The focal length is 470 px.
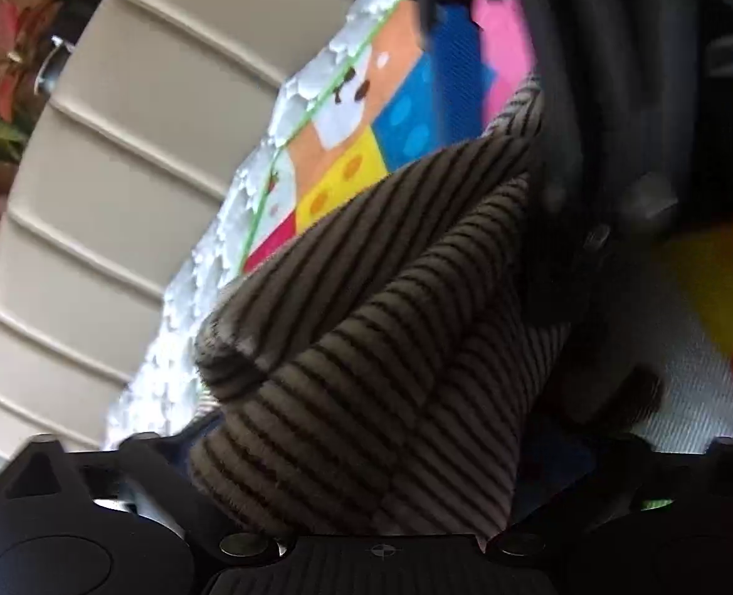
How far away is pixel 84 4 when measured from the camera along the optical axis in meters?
0.801

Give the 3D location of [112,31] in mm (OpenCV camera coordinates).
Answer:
(-360, -372, 512)

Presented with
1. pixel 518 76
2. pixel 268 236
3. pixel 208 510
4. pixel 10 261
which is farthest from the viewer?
pixel 10 261

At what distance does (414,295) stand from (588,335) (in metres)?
0.091

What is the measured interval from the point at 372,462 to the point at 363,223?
1.82 inches

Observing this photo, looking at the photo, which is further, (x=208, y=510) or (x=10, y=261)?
(x=10, y=261)

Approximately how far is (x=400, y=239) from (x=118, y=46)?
653mm

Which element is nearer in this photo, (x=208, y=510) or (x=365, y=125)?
(x=208, y=510)

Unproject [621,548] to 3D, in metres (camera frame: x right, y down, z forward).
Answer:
(0.036, 0.036, 0.053)

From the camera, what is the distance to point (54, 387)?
2.363 feet

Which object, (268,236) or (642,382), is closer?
(642,382)

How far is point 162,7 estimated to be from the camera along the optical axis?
1.695ft

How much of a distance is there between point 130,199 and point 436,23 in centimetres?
62.8

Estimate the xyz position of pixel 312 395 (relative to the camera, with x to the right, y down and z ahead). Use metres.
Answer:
(-0.009, 0.016, 0.076)

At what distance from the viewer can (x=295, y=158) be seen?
44.2 cm

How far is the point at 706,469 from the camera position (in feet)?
0.230

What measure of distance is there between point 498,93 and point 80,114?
60.3cm

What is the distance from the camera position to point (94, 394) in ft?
2.455

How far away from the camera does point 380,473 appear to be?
80 mm

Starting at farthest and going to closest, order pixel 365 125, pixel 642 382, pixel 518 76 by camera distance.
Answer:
pixel 365 125
pixel 518 76
pixel 642 382

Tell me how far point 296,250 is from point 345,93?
0.366 metres

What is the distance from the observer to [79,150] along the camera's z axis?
0.572 meters

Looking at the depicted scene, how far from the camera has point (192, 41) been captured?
0.552 metres
